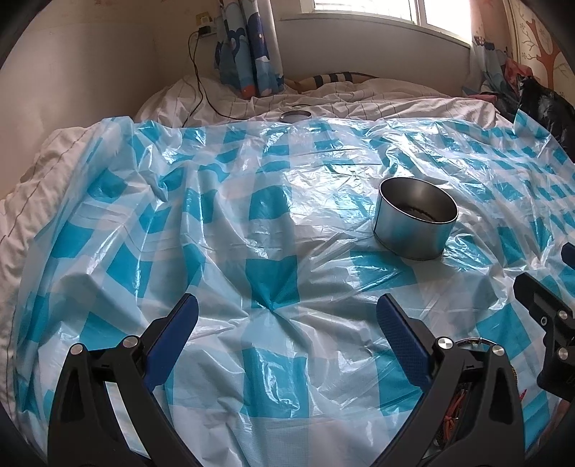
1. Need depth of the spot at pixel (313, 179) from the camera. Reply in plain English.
The z-distance from the camera to the spot at pixel (313, 179) is 32.0 cm.
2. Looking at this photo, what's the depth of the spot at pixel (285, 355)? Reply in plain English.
The spot at pixel (285, 355) has a depth from the camera of 14.8 cm.
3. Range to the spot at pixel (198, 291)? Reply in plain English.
From where the picture was taken, the spot at pixel (198, 291) is about 18.2 cm away.
